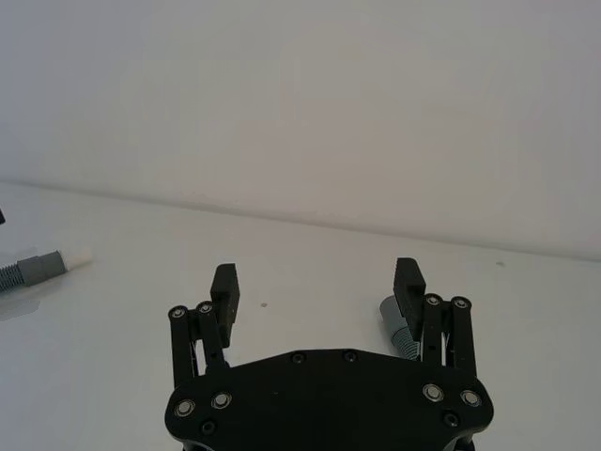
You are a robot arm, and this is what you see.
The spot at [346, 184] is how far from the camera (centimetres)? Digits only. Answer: 45.6
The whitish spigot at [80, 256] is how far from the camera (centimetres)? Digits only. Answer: 40.1
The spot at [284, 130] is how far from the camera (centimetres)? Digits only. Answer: 43.7
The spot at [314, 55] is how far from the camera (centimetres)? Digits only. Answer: 38.4
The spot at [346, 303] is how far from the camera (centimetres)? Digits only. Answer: 35.6
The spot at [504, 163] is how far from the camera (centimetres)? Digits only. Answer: 39.5
